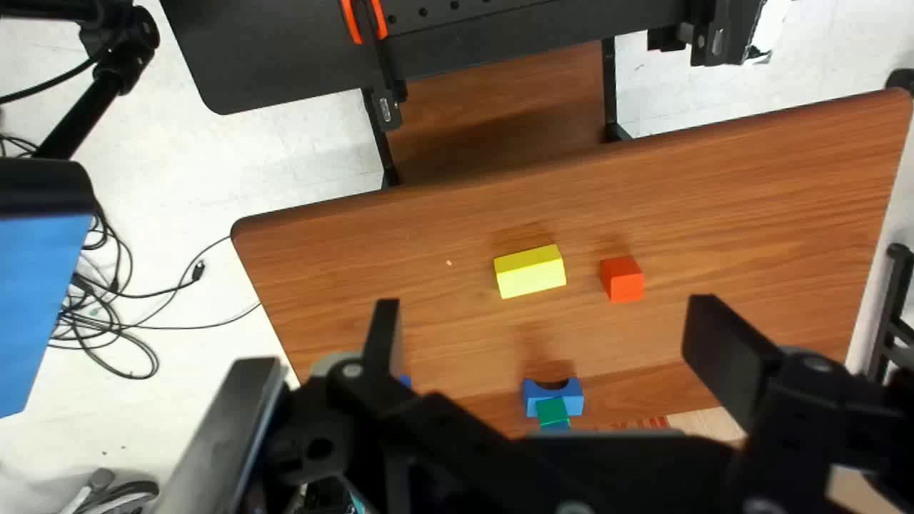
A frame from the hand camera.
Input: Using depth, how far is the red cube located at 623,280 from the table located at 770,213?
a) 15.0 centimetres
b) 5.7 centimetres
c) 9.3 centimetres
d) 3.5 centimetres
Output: a
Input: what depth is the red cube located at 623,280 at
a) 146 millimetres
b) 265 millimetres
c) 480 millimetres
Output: c
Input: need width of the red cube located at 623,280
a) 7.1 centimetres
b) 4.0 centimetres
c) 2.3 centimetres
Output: b
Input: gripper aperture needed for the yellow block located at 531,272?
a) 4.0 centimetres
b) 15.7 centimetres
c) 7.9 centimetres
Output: a
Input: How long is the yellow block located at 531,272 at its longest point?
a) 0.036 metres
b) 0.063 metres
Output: b
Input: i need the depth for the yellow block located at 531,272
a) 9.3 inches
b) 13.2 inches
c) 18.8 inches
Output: c
